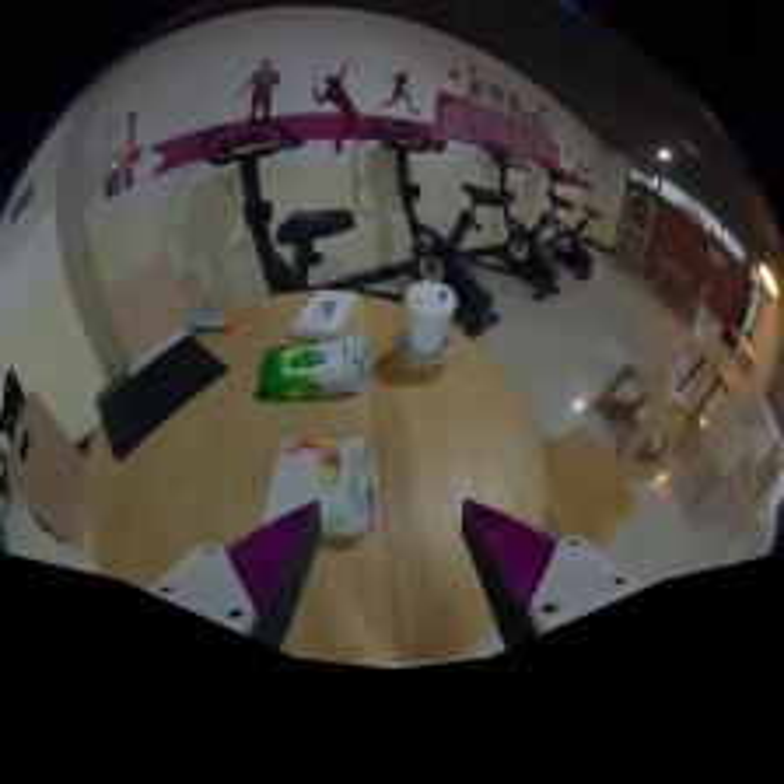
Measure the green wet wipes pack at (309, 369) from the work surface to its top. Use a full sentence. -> In this pose, the height of the green wet wipes pack at (309, 369) is 4.6 centimetres.
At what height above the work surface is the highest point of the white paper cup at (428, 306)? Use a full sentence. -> Measured up from the work surface, the highest point of the white paper cup at (428, 306) is at 15.6 centimetres.
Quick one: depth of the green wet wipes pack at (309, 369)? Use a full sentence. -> In camera coordinates, the green wet wipes pack at (309, 369) has a depth of 52.2 centimetres.
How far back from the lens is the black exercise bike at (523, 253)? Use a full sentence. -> The camera sees the black exercise bike at (523, 253) at a depth of 274.9 centimetres.
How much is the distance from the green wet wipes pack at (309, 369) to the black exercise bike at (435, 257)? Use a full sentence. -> The 3D distance between the green wet wipes pack at (309, 369) and the black exercise bike at (435, 257) comes to 173.2 centimetres.
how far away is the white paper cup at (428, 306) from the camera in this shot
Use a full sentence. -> The scene depth at the white paper cup at (428, 306) is 49.5 centimetres.
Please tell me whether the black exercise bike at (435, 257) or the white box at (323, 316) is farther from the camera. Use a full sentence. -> Between the white box at (323, 316) and the black exercise bike at (435, 257), the one that lies farther from the camera is the black exercise bike.
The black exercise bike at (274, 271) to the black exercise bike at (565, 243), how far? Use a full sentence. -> The segment joining the black exercise bike at (274, 271) and the black exercise bike at (565, 243) has a length of 395.4 centimetres.
